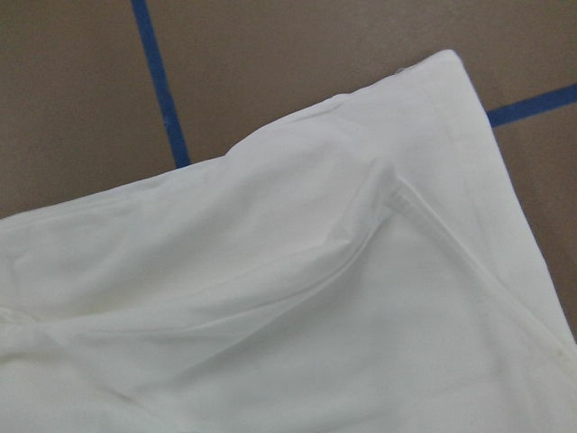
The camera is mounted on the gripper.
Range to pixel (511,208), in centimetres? 22.0 centimetres.
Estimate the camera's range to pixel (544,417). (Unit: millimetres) 205 millimetres.
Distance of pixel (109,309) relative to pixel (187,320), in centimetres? 4.9 centimetres.
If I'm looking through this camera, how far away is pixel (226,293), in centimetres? 23.8 centimetres.
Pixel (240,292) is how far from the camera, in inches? 9.3 inches.
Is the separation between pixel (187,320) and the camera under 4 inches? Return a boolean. False
